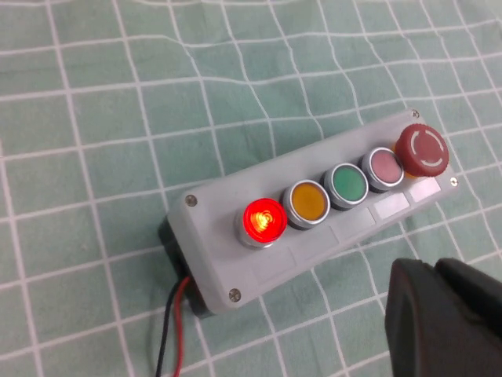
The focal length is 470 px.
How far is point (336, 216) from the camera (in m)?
0.293
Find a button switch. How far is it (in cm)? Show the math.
Pixel: (422, 153)
Edges: (395, 150), (447, 150)
Apparent size = 447 − 395 = 52 px
Actual size ≈ 3.6 cm
Distance = focal length × actual size ÷ apparent size = 470 × 3.6 ÷ 52 = 32.5 cm
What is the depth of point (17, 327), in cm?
27.2
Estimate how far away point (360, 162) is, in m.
0.312
